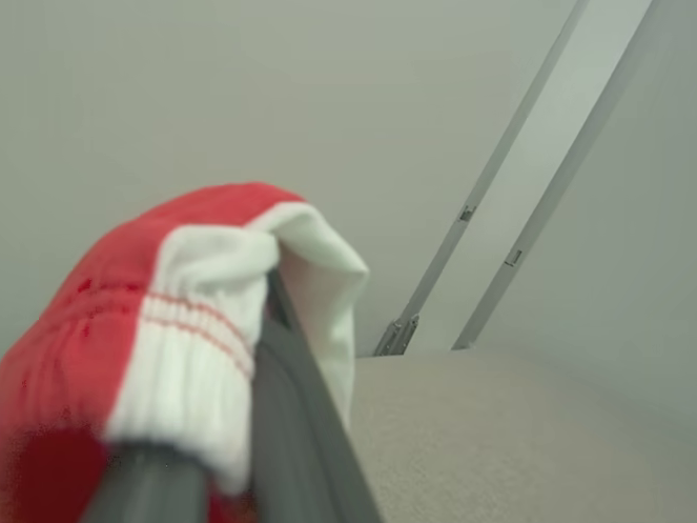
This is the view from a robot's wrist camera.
* **the point at x=411, y=471-to-point at x=422, y=198 depth gap:** 23.1 inches.
* **the point at x=612, y=332 z-depth:** 38.5 inches.
* **the point at x=514, y=128 distance to camera:** 42.2 inches.
* **the point at x=597, y=473 distance from viewpoint:** 21.3 inches.
